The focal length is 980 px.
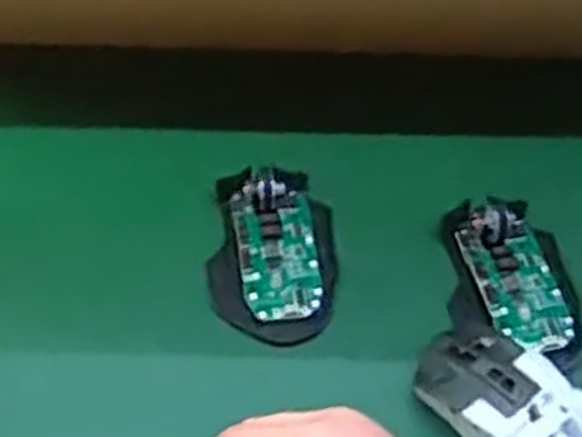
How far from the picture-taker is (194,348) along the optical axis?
0.541 meters

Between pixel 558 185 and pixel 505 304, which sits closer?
pixel 505 304

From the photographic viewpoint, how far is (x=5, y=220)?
588 mm

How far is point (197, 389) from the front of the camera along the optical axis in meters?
0.529

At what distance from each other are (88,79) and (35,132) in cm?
10.2

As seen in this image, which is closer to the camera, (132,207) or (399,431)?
(399,431)

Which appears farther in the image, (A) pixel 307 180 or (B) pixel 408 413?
(A) pixel 307 180

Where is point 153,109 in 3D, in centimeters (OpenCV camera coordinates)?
(-10.4, -8.2, 74.4)

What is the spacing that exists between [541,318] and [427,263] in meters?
0.073

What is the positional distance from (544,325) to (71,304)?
0.269 meters

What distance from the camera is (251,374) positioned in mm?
534

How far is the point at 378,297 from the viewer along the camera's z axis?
0.559m

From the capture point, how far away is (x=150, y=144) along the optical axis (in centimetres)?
63.8

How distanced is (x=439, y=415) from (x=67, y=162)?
282mm

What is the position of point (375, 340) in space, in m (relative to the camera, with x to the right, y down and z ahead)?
(0.047, 0.069, 0.543)

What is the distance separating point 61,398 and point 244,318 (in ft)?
0.357

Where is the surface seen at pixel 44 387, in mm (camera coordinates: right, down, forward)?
(-133, 92, 523)

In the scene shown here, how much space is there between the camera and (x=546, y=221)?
59.4cm

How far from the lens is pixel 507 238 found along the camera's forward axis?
1.905 feet

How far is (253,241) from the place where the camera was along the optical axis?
0.577 m

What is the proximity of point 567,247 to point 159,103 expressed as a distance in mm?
325
